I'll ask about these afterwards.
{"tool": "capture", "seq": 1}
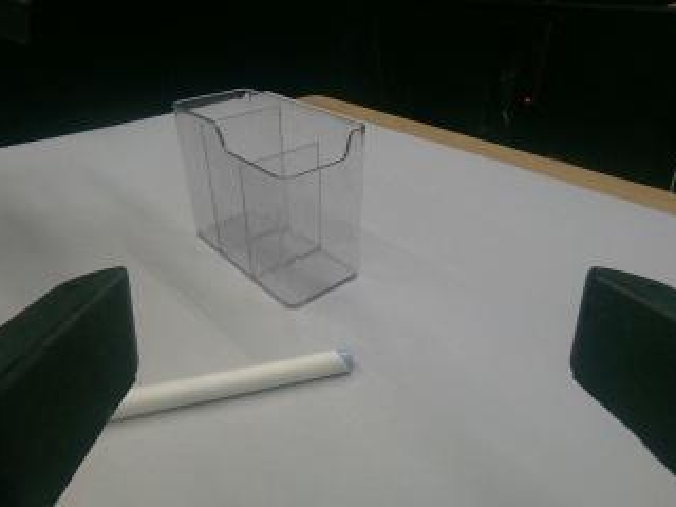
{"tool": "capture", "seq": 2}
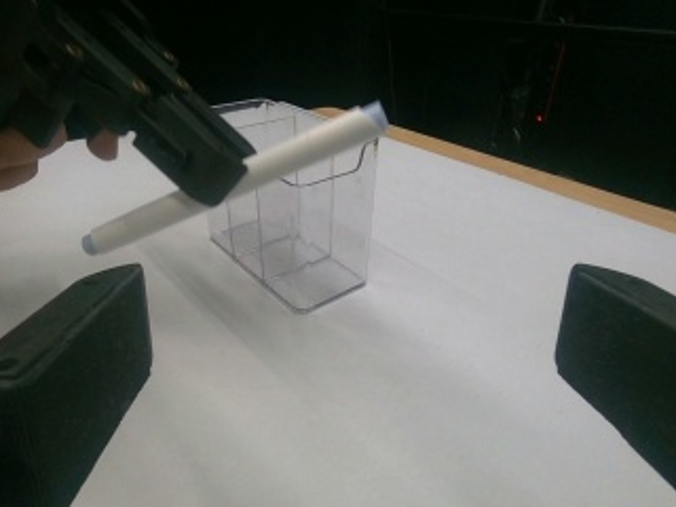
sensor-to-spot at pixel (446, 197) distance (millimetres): 448
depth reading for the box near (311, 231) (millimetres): 261
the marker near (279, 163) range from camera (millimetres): 183
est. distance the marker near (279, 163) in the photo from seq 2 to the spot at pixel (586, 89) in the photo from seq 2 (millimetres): 2194
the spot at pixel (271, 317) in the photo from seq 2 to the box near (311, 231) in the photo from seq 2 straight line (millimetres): 63
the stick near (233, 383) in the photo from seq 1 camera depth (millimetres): 219
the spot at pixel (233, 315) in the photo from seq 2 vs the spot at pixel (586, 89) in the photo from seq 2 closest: spot at pixel (233, 315) in the photo from seq 2
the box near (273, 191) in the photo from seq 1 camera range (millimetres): 239
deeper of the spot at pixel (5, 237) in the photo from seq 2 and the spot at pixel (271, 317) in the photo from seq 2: spot at pixel (5, 237) in the photo from seq 2
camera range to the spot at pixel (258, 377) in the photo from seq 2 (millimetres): 240
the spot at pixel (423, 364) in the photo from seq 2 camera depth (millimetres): 256
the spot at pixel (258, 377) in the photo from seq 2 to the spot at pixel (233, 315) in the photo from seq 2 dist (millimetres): 55
